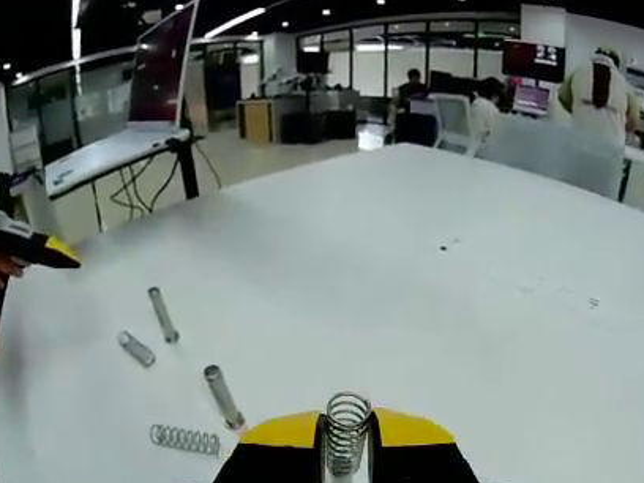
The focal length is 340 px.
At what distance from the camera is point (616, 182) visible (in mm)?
674

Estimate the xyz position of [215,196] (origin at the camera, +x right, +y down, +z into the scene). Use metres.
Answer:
(-0.226, -0.098, 0.684)

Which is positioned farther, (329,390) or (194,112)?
(194,112)

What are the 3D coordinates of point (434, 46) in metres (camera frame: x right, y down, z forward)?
(1.883, -3.403, 4.838)

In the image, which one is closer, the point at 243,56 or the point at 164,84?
the point at 164,84

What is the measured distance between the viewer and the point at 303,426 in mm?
90

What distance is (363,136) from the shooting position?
216.88 inches

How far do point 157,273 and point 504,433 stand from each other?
428mm

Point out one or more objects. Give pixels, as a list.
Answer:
- spring (348, 423)

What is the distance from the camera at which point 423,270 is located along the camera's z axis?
0.39 m

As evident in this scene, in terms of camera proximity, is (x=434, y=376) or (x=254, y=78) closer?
(x=434, y=376)

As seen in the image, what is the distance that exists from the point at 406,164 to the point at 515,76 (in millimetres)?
2877

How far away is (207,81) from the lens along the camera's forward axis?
216.02 inches

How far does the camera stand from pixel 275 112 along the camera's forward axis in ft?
16.55

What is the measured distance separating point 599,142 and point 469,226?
2.151ft

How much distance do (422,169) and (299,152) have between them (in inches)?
161.65

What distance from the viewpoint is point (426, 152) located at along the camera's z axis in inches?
40.10

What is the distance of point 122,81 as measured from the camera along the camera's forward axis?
4461 mm
